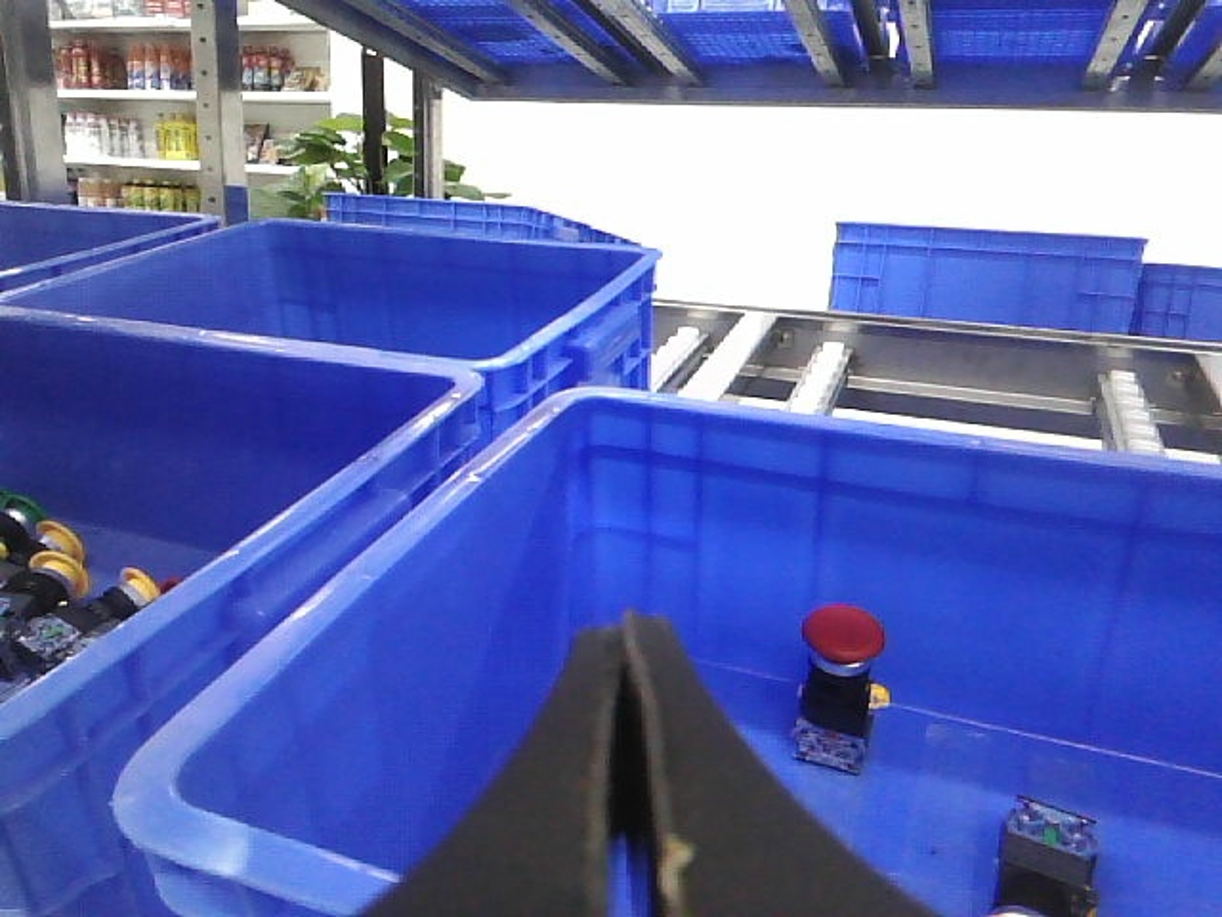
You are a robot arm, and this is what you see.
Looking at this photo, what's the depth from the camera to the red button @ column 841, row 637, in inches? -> 16.5 in
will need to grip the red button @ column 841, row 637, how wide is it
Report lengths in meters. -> 0.036 m
